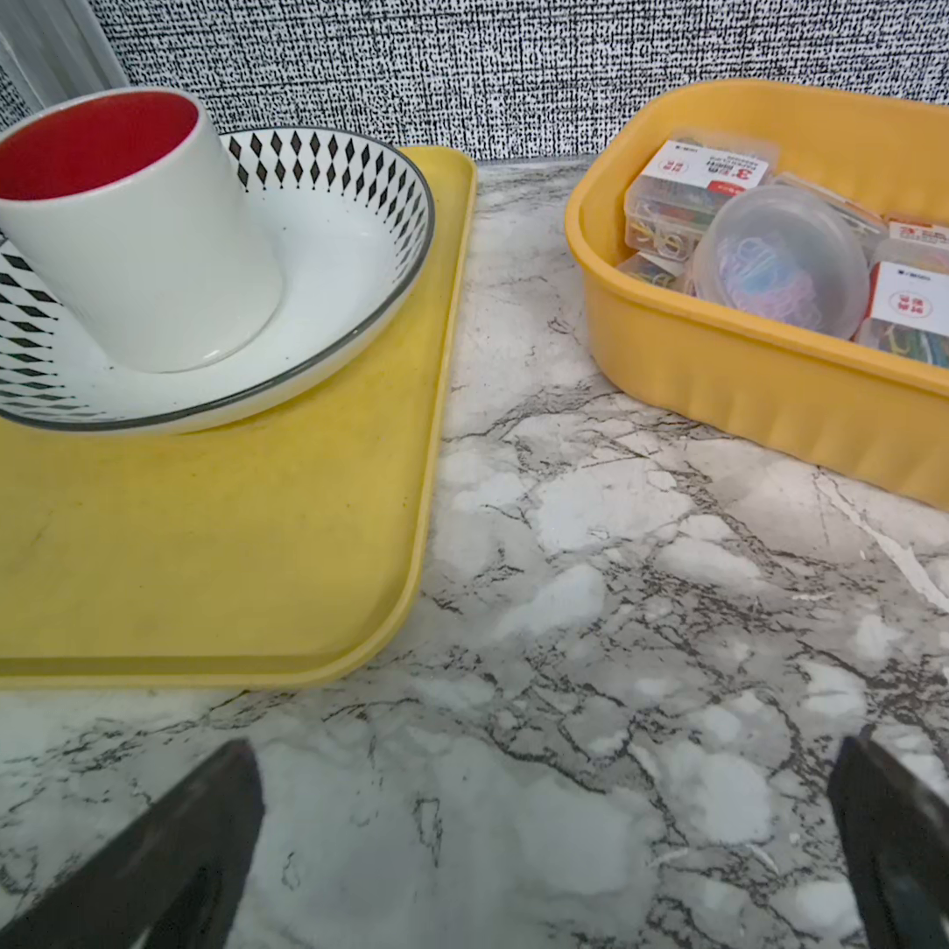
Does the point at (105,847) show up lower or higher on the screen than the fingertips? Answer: Lower
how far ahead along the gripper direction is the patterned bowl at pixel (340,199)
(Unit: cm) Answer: 27.1 centimetres
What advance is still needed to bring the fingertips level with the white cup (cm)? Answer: 15.8 centimetres
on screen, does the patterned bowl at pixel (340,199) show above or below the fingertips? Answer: Above
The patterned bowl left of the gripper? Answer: Yes
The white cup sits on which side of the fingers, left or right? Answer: Left
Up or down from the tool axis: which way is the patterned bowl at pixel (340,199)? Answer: Up
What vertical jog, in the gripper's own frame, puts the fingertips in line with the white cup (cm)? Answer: Up 5.7 centimetres
